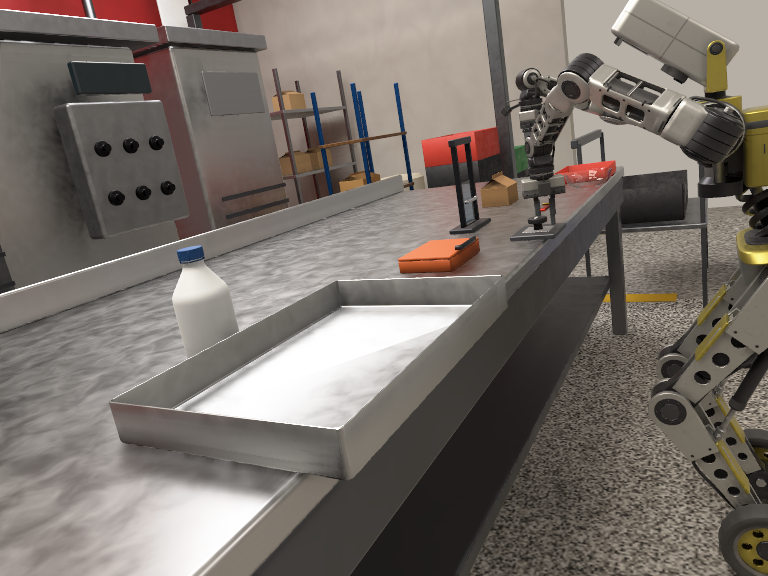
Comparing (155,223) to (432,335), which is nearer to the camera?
(432,335)

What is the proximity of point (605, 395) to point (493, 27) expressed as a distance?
9.896ft

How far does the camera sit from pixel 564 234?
171.1 centimetres

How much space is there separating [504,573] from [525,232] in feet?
3.05

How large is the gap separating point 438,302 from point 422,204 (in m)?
1.66

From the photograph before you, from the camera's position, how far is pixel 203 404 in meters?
0.83

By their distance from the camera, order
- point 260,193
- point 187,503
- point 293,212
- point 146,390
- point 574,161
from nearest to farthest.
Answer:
point 187,503
point 146,390
point 293,212
point 260,193
point 574,161

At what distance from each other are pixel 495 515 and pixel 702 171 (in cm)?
243.5

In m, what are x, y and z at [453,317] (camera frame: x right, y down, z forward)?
(0.122, 0.052, 1.029)

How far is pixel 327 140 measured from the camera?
22.191 ft

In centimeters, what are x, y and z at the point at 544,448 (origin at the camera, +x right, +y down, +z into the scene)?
(58.8, 58.8, 214.5)

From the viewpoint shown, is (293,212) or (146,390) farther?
(293,212)

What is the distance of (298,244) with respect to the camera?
7.065 ft

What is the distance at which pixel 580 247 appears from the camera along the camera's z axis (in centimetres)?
196.1

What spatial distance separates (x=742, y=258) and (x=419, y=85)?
5184 mm

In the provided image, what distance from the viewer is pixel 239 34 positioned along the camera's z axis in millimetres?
4080

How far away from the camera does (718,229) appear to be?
15.986ft

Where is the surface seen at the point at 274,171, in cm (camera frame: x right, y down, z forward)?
(-83.3, -88.6, 445.2)

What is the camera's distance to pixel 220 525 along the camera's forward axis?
0.55 m

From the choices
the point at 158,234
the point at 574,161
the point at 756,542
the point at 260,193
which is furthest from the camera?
the point at 574,161

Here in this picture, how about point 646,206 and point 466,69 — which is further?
point 466,69

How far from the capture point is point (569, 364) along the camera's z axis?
209.6 cm

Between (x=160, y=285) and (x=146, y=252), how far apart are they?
15.8 cm
